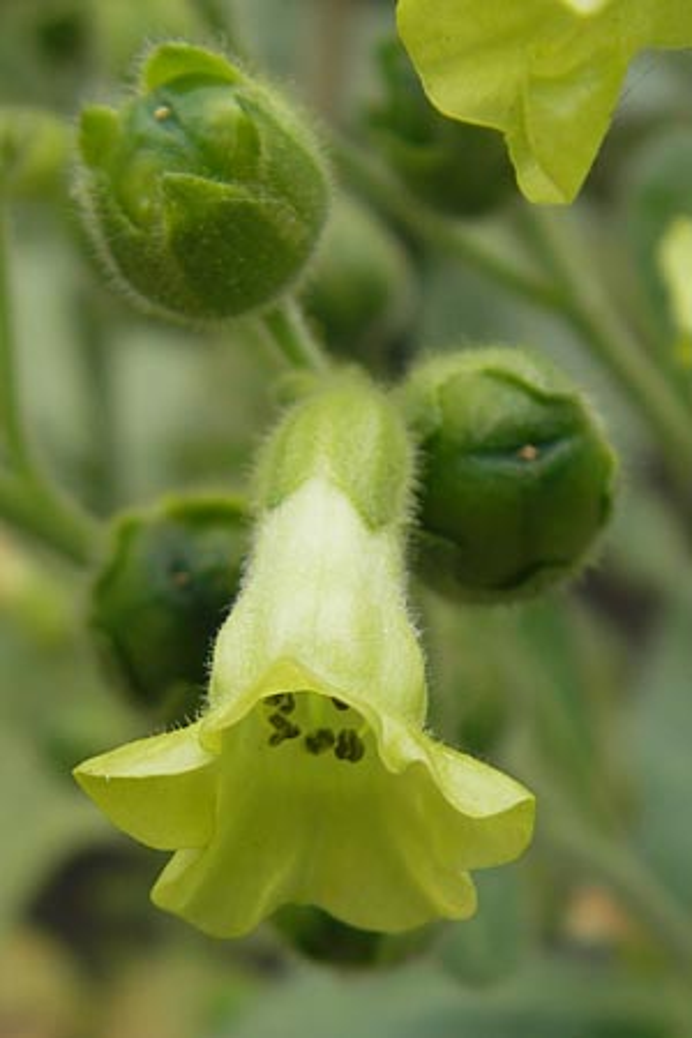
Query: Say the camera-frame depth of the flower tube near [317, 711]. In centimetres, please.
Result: 10.9
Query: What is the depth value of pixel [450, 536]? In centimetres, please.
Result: 11.6
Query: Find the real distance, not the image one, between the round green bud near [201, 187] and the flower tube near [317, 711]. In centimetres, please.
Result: 1.8
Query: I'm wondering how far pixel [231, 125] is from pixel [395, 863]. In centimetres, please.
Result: 2.6
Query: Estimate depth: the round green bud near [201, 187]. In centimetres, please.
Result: 11.1
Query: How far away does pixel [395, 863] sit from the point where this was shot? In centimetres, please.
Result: 10.6
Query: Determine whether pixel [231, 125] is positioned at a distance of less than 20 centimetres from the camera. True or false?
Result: true
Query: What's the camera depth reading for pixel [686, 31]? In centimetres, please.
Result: 10.2
